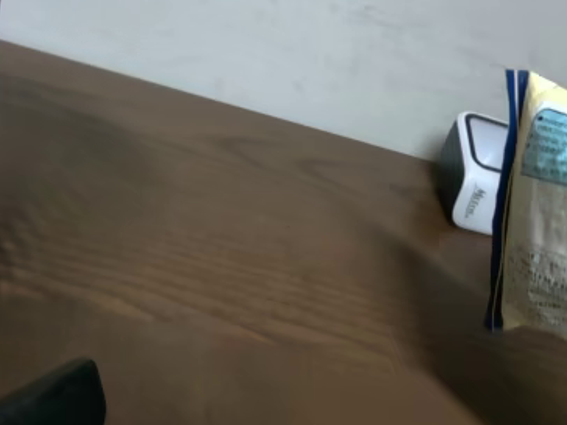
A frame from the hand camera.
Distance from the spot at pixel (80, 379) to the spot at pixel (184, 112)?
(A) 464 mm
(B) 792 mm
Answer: A
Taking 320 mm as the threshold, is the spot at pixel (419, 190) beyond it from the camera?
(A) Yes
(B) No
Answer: A
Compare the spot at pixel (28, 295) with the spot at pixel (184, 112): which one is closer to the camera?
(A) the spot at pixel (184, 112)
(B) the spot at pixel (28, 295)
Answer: B
